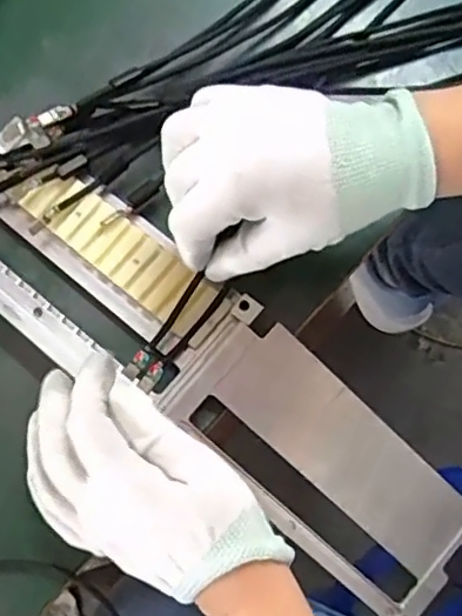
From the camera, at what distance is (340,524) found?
1.258 feet

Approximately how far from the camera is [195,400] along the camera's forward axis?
36.8cm

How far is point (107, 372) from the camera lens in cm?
34.5

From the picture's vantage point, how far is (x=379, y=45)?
0.432 meters

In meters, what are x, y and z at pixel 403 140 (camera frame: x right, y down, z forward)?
(0.078, -0.074, 0.315)

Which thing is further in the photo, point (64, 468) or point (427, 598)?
point (427, 598)

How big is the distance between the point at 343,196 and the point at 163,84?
164mm

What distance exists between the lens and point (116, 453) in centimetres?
31.7

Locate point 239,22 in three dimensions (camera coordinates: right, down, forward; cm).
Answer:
(0.5, -17.8, 44.8)

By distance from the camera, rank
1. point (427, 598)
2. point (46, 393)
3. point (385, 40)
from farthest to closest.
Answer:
point (385, 40), point (427, 598), point (46, 393)

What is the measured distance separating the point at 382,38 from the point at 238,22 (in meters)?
0.091

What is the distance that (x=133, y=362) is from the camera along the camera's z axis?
0.376 meters

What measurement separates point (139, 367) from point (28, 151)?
0.153 meters

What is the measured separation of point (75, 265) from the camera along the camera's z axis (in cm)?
40.5

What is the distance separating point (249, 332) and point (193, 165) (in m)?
0.096

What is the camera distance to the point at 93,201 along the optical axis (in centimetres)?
41.2

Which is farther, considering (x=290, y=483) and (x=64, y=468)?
(x=290, y=483)

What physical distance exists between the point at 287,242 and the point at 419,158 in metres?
0.072

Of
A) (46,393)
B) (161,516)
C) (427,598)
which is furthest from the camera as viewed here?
(427,598)

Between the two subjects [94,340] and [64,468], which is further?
[94,340]

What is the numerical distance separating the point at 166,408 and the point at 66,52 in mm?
256

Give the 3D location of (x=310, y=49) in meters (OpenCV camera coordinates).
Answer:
(0.049, -0.158, 0.437)

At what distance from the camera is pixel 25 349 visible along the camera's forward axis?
15.24 inches
